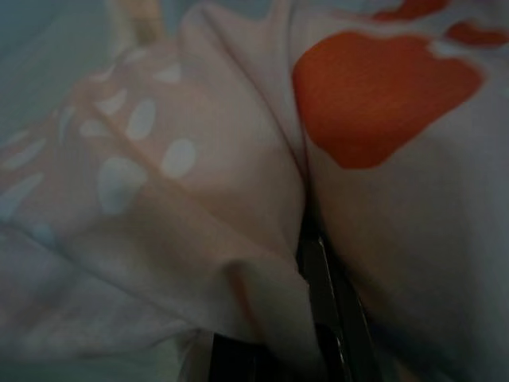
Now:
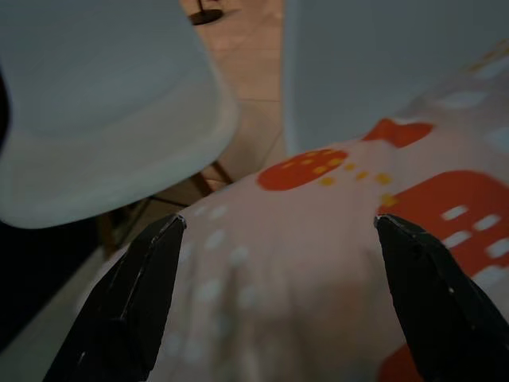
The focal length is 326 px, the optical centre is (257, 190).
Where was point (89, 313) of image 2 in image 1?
on the gripper
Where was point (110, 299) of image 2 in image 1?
on the gripper
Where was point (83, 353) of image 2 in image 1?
on the gripper
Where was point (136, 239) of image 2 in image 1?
on the gripper
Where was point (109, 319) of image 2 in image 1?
on the gripper
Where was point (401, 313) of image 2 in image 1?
on the gripper
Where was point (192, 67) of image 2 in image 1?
out of view
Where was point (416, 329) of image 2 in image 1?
on the gripper
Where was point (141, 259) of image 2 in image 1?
on the gripper
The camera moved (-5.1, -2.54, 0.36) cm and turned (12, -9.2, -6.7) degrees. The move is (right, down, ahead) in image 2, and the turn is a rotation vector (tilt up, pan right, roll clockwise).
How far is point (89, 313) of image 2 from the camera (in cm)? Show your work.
Match in image 1: it moves with the camera, so can't triangulate
Estimated depth ≈ 7.0 cm
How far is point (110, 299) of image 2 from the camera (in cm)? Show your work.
Match in image 1: it moves with the camera, so can't triangulate
Estimated depth ≈ 7.3 cm
